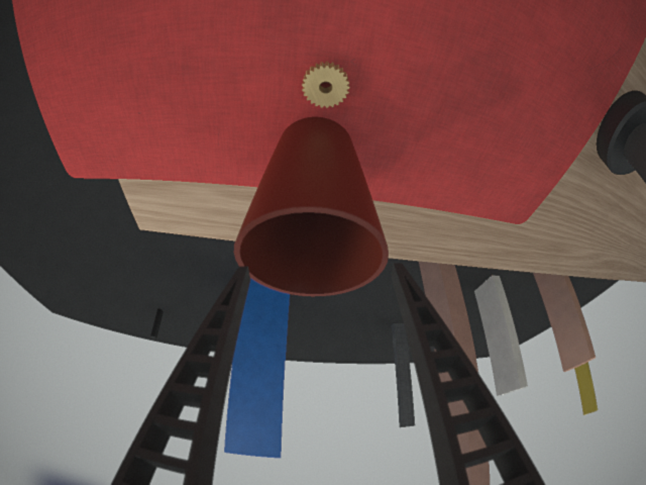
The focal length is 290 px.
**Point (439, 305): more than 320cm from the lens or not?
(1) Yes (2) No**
2

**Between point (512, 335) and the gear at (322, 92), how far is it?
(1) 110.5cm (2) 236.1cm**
2

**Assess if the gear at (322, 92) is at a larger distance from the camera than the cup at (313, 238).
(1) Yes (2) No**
2

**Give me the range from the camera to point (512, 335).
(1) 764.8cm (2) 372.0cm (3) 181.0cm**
3

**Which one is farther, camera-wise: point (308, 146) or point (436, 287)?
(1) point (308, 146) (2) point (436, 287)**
2

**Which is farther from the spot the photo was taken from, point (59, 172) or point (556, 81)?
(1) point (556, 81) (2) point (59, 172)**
2

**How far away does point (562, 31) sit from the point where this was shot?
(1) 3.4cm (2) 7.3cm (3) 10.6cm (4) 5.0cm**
3

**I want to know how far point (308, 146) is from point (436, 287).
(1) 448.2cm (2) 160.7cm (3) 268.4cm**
2

